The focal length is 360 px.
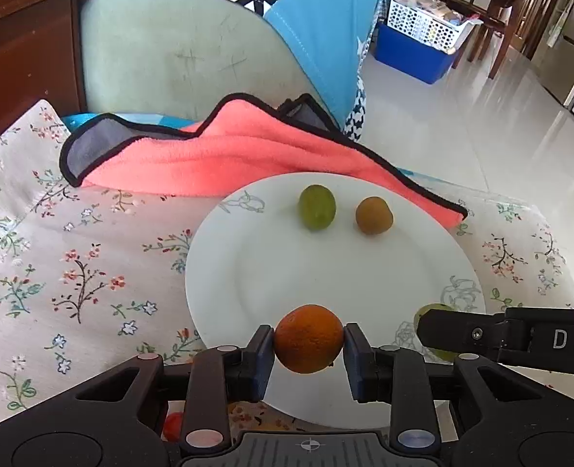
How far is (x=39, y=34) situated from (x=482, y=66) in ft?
8.958

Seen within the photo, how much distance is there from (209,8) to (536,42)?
4388 mm

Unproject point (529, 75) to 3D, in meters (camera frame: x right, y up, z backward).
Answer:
(2.198, 1.488, -2.559)

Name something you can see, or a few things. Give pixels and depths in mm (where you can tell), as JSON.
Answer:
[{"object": "mango", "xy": [444, 354]}, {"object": "brownish fruit", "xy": [373, 215], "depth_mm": 263}, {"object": "orange", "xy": [309, 338], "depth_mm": 138}, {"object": "small green fruit", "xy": [317, 208], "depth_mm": 256}, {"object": "white plate", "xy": [262, 278], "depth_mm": 231}]

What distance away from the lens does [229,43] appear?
314mm

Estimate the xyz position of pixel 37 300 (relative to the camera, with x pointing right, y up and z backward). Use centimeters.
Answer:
(-16.4, -4.1, -19.3)

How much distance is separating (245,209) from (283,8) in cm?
18.6

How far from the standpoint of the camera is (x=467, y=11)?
151.3cm

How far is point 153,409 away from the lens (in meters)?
0.076

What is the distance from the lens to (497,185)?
1034mm

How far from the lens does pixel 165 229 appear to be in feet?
0.838

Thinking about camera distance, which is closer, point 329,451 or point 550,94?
point 329,451

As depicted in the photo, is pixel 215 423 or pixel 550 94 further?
pixel 550 94

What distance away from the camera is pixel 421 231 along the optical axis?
276 mm

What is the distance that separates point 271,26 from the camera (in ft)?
0.963

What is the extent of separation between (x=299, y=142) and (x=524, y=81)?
299.6 cm

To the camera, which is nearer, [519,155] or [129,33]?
[129,33]

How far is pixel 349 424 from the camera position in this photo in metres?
0.163
